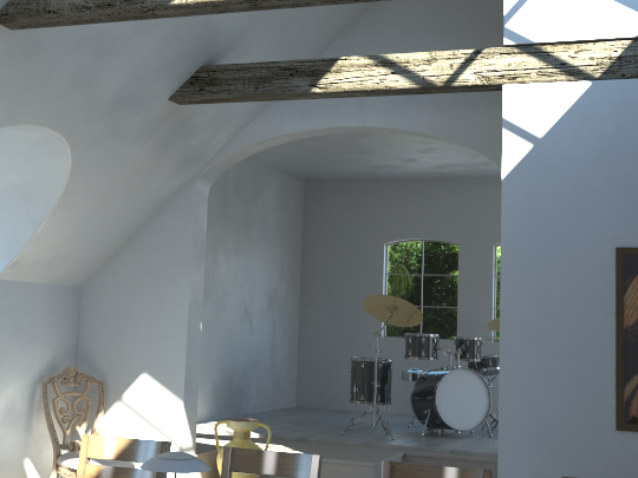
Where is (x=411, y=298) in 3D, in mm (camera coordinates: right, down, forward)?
(1166, 740, 13295)

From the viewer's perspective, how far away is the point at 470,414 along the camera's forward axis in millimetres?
10571

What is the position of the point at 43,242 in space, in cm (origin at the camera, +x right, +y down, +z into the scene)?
(-206, 3, 779)

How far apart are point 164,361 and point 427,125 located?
2.84 m

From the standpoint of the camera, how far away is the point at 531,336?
629 centimetres

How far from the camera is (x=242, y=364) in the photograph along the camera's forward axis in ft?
39.4

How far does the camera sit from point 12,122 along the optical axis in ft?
20.7

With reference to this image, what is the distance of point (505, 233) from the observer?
21.0 ft

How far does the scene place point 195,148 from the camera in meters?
8.18

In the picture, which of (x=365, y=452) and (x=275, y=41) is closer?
(x=275, y=41)

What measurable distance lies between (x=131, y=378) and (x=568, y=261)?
156 inches

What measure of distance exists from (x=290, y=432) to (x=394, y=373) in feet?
10.1

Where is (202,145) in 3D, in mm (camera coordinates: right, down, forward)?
(-920, -738, 8228)

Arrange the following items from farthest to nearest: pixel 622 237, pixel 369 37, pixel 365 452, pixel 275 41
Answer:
pixel 365 452, pixel 369 37, pixel 275 41, pixel 622 237

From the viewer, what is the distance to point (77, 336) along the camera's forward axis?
8801 millimetres

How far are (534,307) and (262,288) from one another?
654cm

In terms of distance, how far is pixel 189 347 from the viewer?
8524 millimetres

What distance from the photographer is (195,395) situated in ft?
28.3

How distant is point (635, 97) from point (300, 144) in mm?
5241

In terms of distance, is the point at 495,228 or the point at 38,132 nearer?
the point at 38,132

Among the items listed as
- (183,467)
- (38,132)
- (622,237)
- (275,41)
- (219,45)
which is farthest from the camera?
(275,41)

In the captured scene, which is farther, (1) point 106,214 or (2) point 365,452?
(2) point 365,452

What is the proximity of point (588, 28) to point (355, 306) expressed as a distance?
24.6 feet
